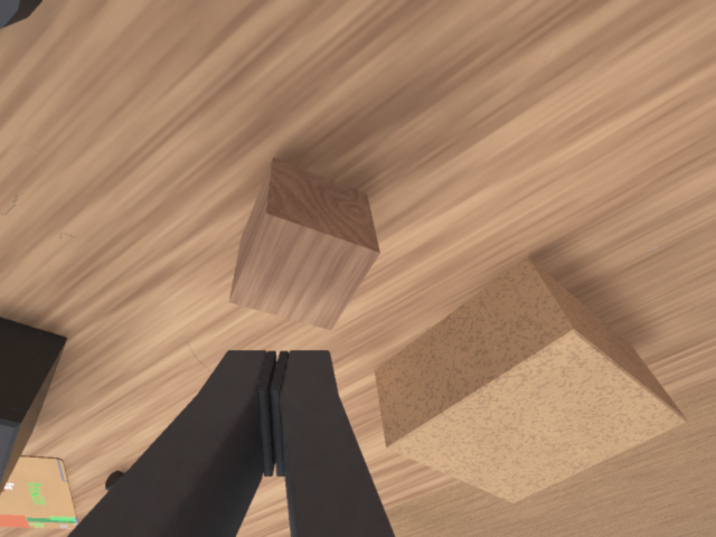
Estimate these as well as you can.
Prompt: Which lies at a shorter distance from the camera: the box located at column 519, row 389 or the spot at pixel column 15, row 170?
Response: The spot at pixel column 15, row 170.

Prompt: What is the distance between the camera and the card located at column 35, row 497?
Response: ~10 inches.

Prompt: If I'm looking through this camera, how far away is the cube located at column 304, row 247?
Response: ~5 inches.

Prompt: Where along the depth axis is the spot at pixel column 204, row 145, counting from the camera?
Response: ~5 inches.

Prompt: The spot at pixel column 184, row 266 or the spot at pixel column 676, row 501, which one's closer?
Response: The spot at pixel column 184, row 266.

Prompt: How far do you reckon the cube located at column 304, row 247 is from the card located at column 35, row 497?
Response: ~10 inches.

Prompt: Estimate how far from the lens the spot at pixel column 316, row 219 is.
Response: ~5 inches.

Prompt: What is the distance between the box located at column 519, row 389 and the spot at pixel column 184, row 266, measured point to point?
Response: ~5 inches.

